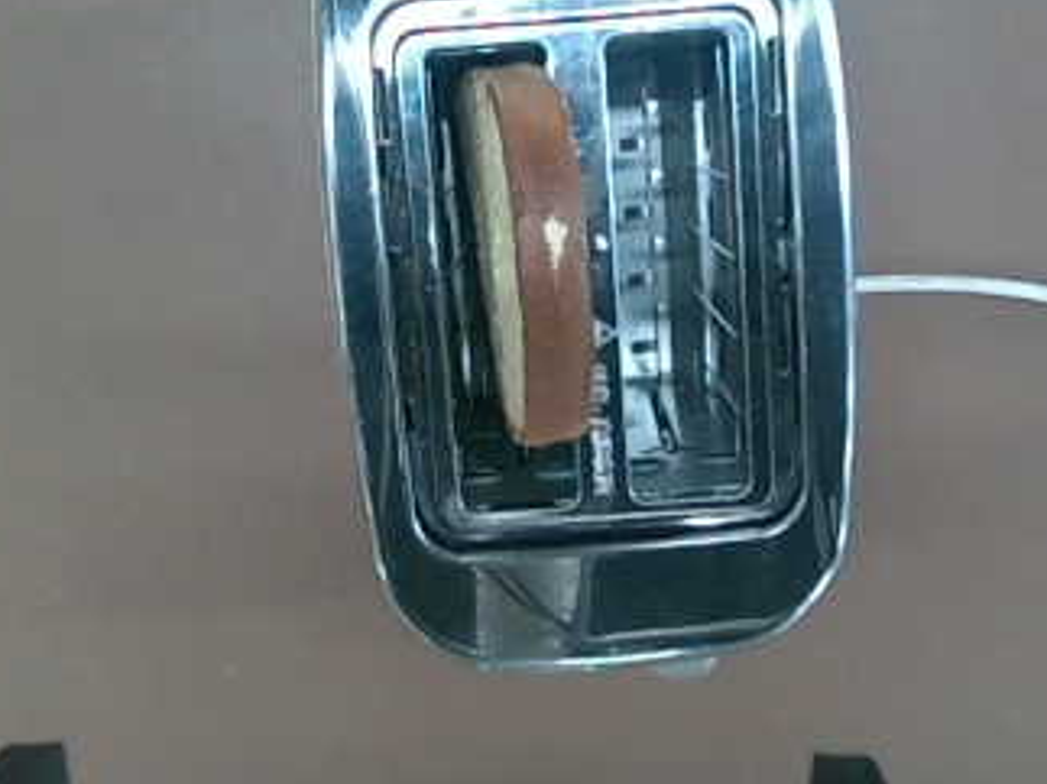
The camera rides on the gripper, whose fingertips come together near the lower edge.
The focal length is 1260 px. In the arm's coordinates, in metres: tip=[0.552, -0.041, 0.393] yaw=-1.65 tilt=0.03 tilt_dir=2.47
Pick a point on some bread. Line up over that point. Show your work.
Bread: pixel (529, 257)
Spot straight below the gripper: (506, 426)
Gap right in the picture ≈ 0.008 m
Gap up in the picture ≈ 0.054 m
Picture right, in the arm's axes = (cos(yaw), sin(yaw)) = (cos(-1.65), sin(-1.65)) = (-0.079, -0.997)
Picture up, in the arm's axes = (-sin(yaw), cos(yaw)) = (0.997, -0.079)
Move = gap right · picture right + gap up · picture up = 0.008 · (-0.079, -0.997) + 0.054 · (0.997, -0.079) = (0.053, -0.012) m
Goal = tip + move = (0.552, -0.041) + (0.053, -0.012) = (0.605, -0.053) m
Distance to move = √(0.053² + (-0.012)²) = 0.054 m
Already lined up (within 0.02 m)? 0.054 ≥ 0.02, so no
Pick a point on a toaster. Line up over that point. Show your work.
Toaster: pixel (588, 30)
Spot straight below the gripper: (506, 426)
Gap right in the picture ≈ 0.024 m
Gap up in the picture ≈ 0.115 m
Picture right, in the arm's axes = (cos(yaw), sin(yaw)) = (cos(-1.65), sin(-1.65)) = (-0.079, -0.997)
Picture up, in the arm's axes = (-sin(yaw), cos(yaw)) = (0.997, -0.079)
Move = gap right · picture right + gap up · picture up = 0.024 · (-0.079, -0.997) + 0.115 · (0.997, -0.079) = (0.113, -0.033) m
Goal = tip + move = (0.552, -0.041) + (0.113, -0.033) = (0.665, -0.074) m
Distance to move = √(0.113² + (-0.033)²) = 0.118 m
Already lined up (within 0.02 m)? 0.118 ≥ 0.02, so no
